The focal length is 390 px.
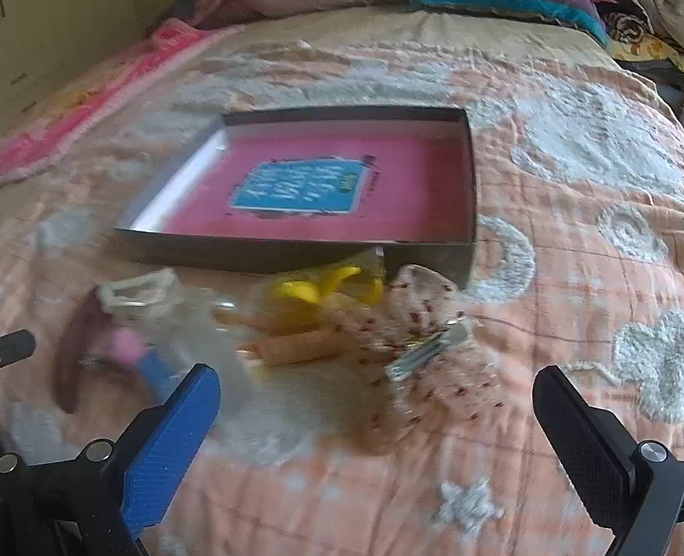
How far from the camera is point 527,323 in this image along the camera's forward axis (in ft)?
0.756

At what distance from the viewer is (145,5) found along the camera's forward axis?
2065 millimetres

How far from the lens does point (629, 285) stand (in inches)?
9.19

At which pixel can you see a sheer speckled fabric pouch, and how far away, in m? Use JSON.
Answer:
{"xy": [431, 335], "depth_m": 0.195}

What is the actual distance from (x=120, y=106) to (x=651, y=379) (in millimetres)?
980

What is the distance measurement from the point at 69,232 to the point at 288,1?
3.806 ft

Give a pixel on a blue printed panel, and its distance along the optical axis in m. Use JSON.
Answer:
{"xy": [299, 187], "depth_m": 0.357}

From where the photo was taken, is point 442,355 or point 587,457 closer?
point 587,457

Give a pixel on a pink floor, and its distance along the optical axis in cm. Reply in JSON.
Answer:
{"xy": [411, 186], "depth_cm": 34.0}

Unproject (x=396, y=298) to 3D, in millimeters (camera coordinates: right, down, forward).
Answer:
(30, 11, 213)

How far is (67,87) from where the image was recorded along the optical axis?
106.5cm

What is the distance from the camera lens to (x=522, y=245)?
0.273 m

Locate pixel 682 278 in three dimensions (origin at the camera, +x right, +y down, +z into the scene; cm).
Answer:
(28.5, 0.4, 23.0)

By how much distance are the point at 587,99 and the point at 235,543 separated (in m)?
0.675

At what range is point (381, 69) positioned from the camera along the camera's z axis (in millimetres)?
582

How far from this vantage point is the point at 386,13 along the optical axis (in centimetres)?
99.6

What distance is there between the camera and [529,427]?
0.189 metres

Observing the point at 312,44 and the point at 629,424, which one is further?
the point at 312,44

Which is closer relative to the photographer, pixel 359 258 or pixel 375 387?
pixel 375 387

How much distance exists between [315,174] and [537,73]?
473 mm
